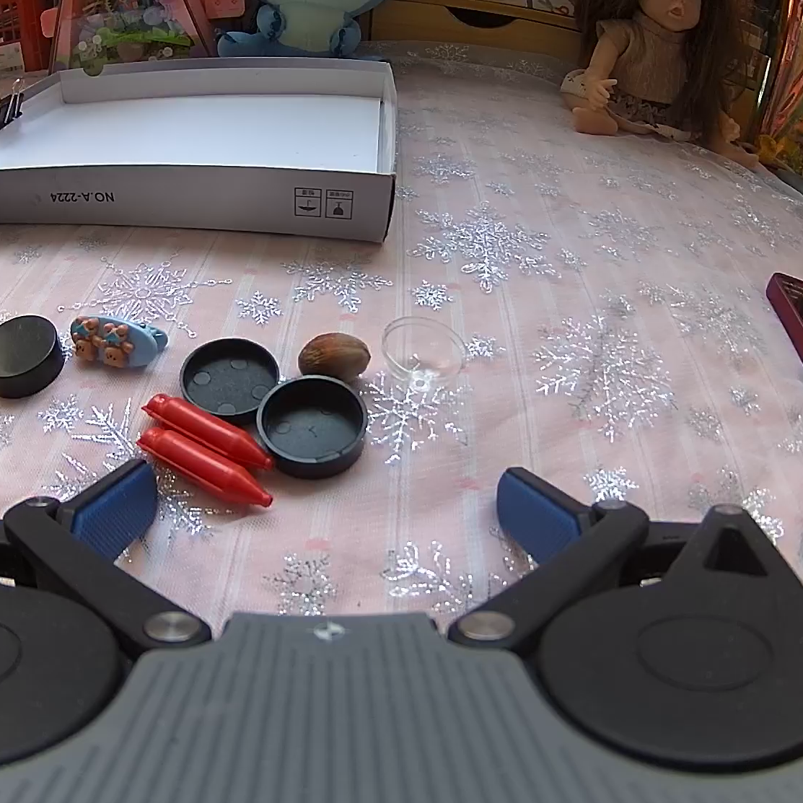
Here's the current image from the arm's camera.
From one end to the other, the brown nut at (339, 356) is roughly 2.3 cm.
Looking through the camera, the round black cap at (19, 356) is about 17.1 cm away.
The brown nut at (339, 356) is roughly 1.5 cm across.
